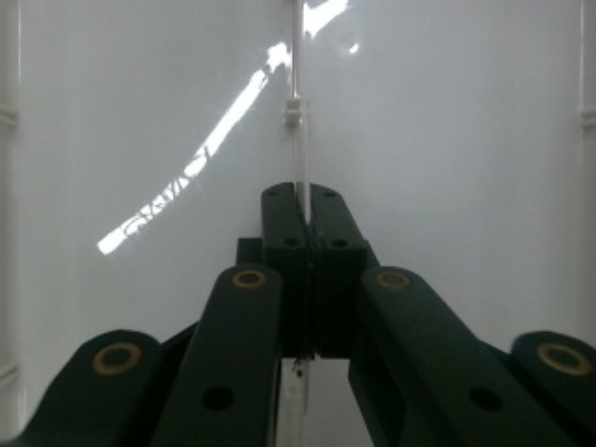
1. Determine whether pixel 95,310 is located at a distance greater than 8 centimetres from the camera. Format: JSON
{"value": true}
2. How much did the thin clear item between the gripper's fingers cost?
The photo doesn't show its price, so I can't tell.
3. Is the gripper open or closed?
The gripper's fingers are closed together, around a thin clear item.
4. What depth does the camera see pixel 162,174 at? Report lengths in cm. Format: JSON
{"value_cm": 14.6}
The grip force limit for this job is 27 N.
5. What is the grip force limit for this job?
The grip force limit for this job is 27 N.
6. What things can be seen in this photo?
There is a dark gripper, a thin clear rod-like item with a small pale fitting on it, and a glossy pale surface with bright reflections.
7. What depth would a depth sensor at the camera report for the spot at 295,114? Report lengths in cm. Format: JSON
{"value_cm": 14.6}
